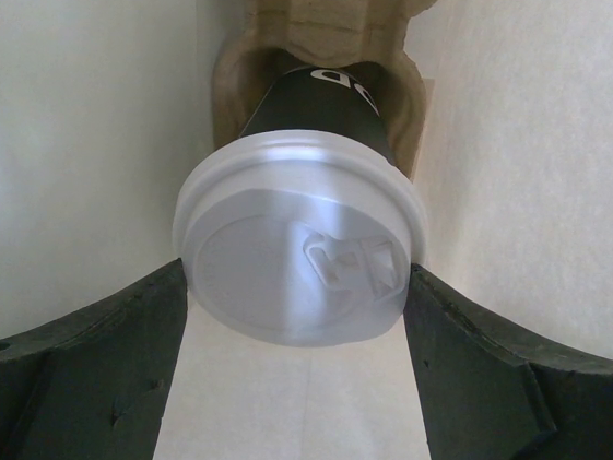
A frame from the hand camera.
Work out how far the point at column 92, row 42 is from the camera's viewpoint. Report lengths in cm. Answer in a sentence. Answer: The point at column 92, row 42 sits about 18.9 cm away.
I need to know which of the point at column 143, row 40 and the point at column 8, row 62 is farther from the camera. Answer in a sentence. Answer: The point at column 143, row 40, it's more distant.
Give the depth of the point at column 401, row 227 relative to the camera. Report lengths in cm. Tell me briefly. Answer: Close to 12.5 cm.
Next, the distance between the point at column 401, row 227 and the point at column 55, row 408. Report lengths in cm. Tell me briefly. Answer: ~9.3 cm
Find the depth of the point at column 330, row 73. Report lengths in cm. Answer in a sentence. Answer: That's 19.7 cm.
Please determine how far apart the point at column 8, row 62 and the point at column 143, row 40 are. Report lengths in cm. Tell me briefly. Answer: roughly 5.7 cm
